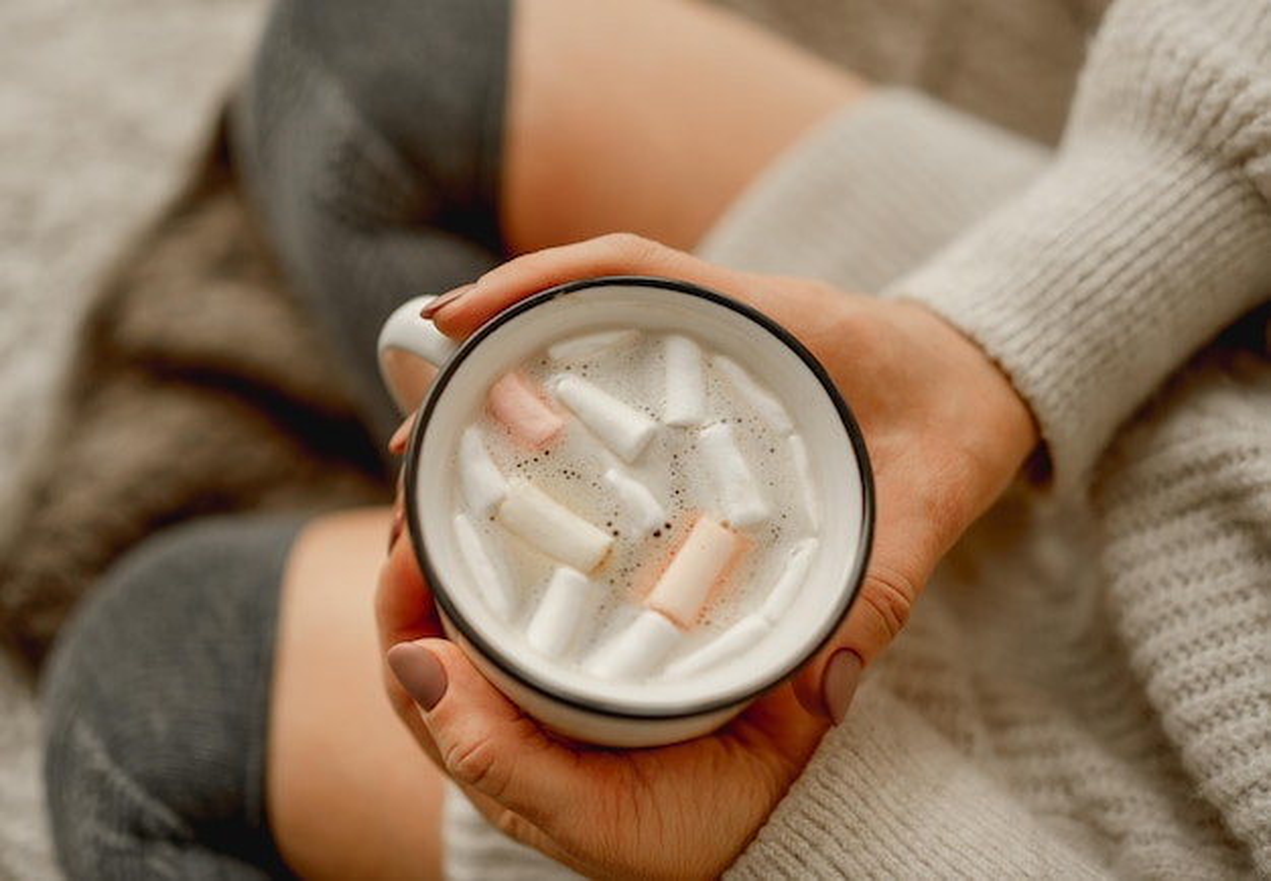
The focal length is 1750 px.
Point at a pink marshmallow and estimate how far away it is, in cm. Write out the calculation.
Location: (695, 571)
Opposite edges: (666, 616), (725, 526)
Span in the image = sqrt((725 - 666)^2 + (616 - 526)^2) = 108 px
Real span ≈ 2.1 cm
Depth = focal length * real span / span in the image = 1750 * 2.1 / 108 = 34.0 cm
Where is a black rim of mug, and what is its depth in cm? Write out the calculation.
Location: (494, 646)
Opposite edges: (409, 512), (872, 496)
Span in the image = sqrt((872 - 409)^2 + (512 - 496)^2) = 463 px
Real span ≈ 8.6 cm
Depth = focal length * real span / span in the image = 1750 * 8.6 / 463 = 32.5 cm
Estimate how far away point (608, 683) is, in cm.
33.4
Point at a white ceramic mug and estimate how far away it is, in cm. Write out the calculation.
Location: (632, 504)
Opposite edges: (388, 321), (819, 646)
Span in the image = sqrt((819 - 388)^2 + (646 - 321)^2) = 540 px
Real span ≈ 10.7 cm
Depth = focal length * real span / span in the image = 1750 * 10.7 / 540 = 34.7 cm
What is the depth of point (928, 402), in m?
0.40
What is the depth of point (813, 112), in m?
0.51
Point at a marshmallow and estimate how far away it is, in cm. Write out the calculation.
Location: (553, 526)
Opposite edges: (506, 498), (604, 559)
Span in the image = sqrt((604 - 506)^2 + (559 - 498)^2) = 115 px
Real span ≈ 2.2 cm
Depth = focal length * real span / span in the image = 1750 * 2.2 / 115 = 33.5 cm
